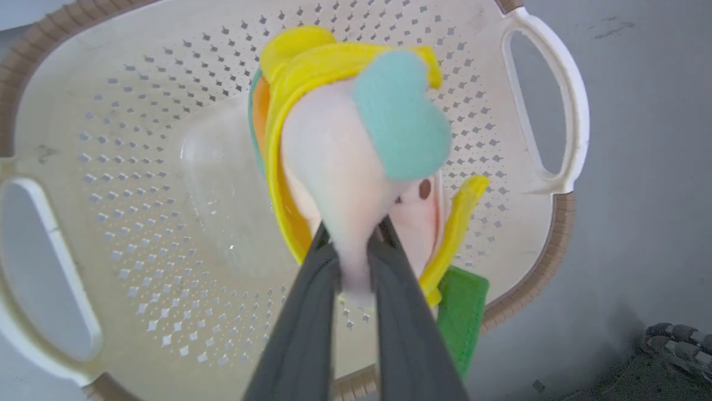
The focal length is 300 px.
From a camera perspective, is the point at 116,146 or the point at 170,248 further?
the point at 170,248

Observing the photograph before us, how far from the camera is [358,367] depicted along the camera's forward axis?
18.3cm

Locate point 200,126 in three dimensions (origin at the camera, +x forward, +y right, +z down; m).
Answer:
(0.278, -0.147, -0.071)

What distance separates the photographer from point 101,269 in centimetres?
18.3

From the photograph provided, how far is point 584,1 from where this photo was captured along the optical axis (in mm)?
363

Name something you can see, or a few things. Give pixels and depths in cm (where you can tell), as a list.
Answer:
- basket (69,29): 14.0 cm
- toy (341,158)

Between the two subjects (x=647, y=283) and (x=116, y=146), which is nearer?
(x=116, y=146)

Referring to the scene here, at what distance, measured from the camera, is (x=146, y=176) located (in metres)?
0.237

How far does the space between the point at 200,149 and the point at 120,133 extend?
8.7cm

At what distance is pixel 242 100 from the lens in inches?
11.03

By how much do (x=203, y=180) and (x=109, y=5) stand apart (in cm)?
17.6

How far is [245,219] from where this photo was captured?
305mm

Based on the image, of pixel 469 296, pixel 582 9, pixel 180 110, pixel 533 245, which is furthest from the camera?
pixel 582 9

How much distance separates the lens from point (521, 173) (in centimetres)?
20.8

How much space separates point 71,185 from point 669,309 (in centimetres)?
68.6

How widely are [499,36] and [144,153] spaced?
0.276 meters

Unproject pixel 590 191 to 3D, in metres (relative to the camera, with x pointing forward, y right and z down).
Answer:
(0.379, 0.311, -0.012)

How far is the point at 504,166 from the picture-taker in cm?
22.0
